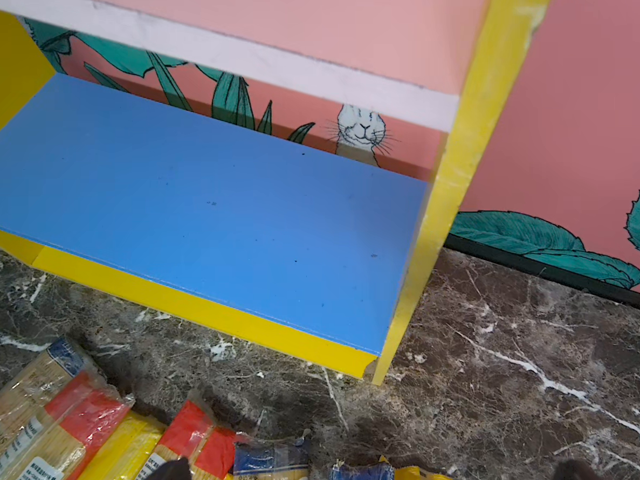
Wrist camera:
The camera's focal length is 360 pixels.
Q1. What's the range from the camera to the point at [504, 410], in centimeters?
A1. 42.5

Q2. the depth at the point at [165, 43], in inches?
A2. 5.0

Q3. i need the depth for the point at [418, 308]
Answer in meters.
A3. 0.498

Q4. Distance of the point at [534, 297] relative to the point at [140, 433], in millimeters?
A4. 534

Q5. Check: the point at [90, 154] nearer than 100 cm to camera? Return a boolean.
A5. true

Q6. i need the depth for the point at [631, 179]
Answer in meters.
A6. 0.384

